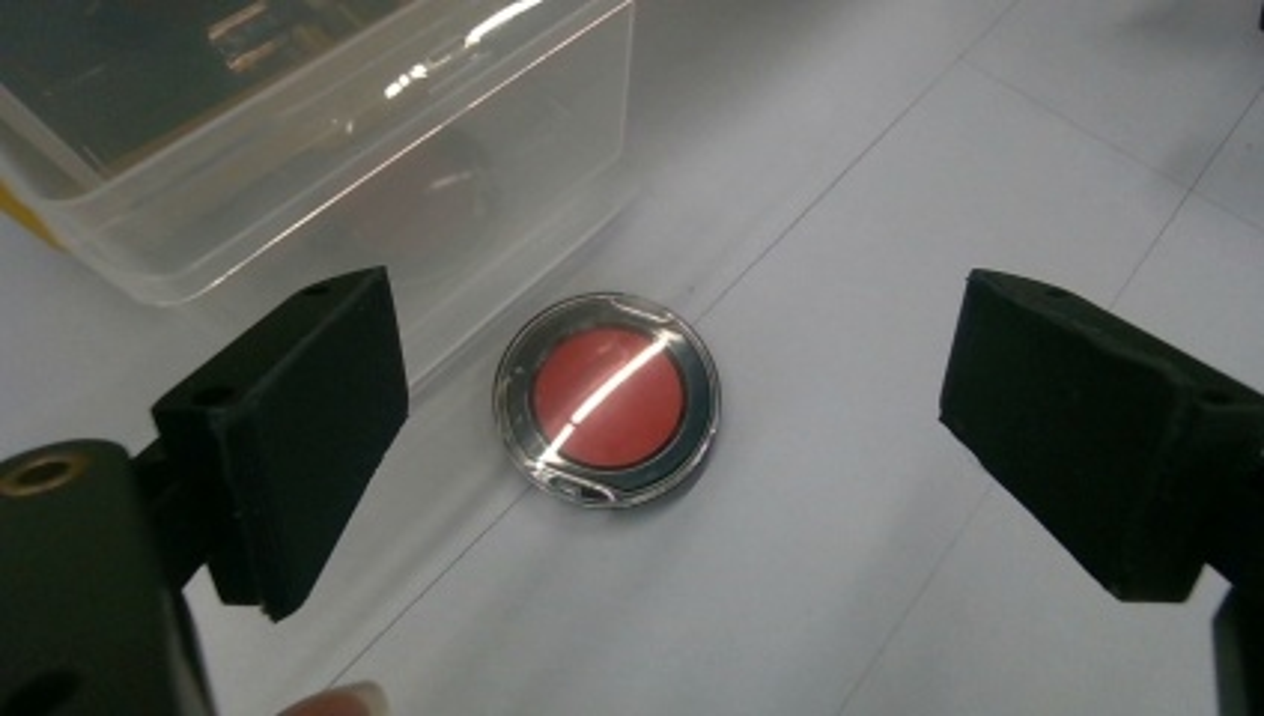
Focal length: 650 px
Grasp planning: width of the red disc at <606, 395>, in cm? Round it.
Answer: The red disc at <606, 395>: about 4cm.
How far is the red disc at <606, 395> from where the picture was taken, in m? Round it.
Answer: 0.18m.
